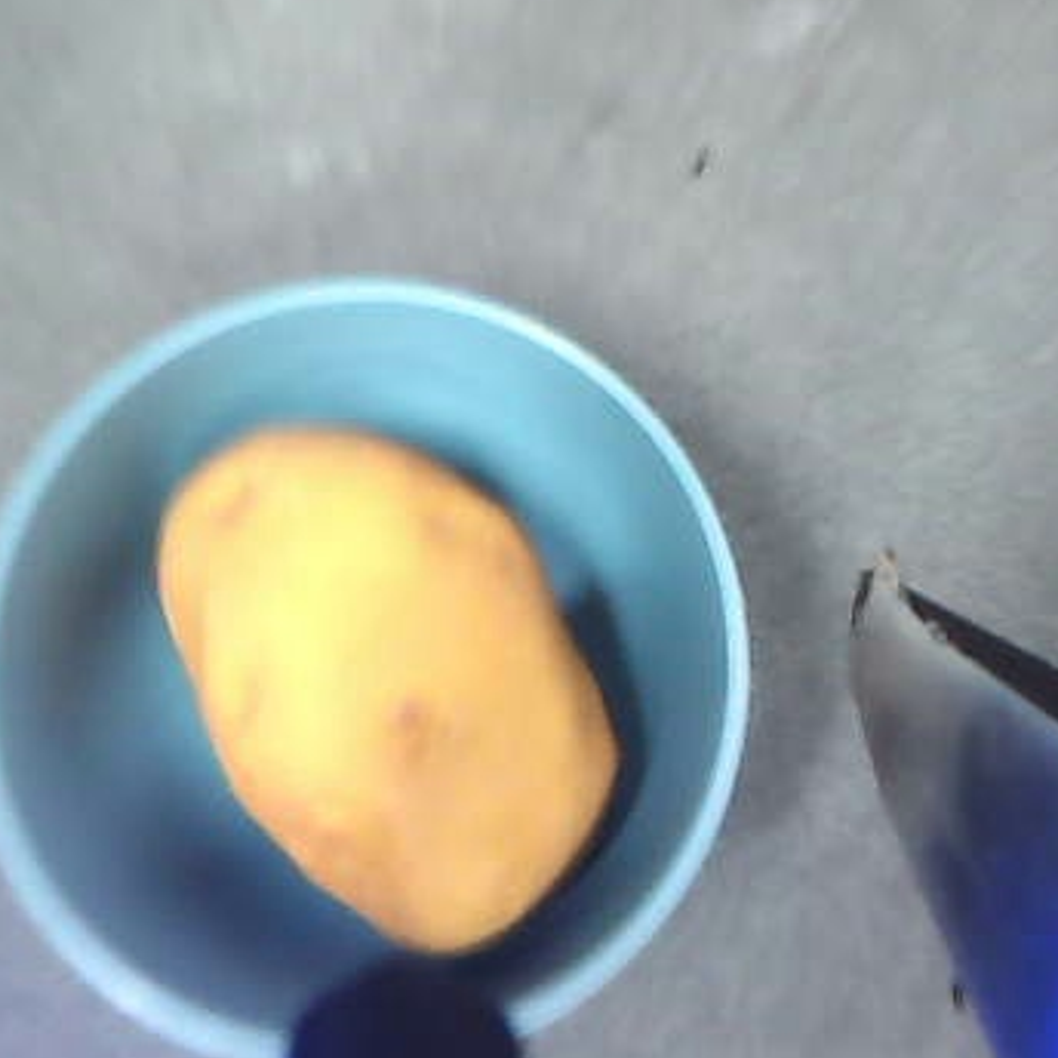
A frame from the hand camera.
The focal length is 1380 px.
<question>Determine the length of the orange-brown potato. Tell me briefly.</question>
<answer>9.1 centimeters end to end.</answer>
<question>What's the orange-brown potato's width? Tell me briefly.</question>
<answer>About 6.0 centimeters, judging by the image.</answer>
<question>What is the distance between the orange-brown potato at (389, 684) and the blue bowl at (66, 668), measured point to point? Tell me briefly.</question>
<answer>Roughly 6.0 centimeters.</answer>
